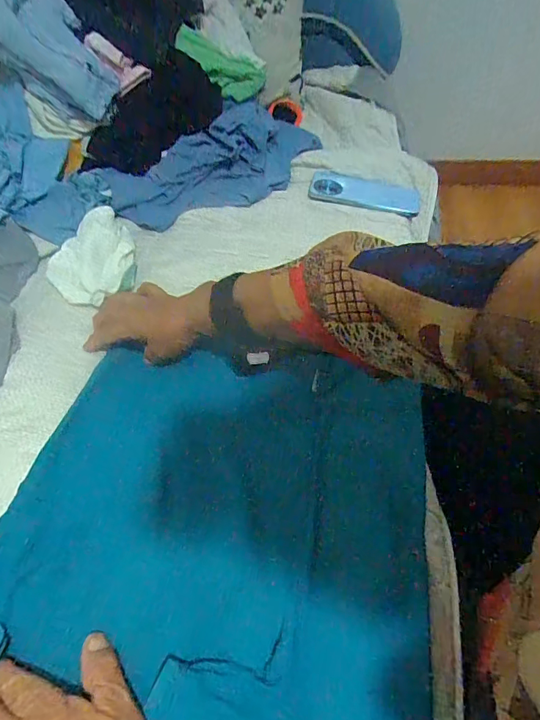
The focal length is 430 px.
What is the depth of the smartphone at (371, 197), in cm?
64.1
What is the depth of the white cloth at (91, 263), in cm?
54.7
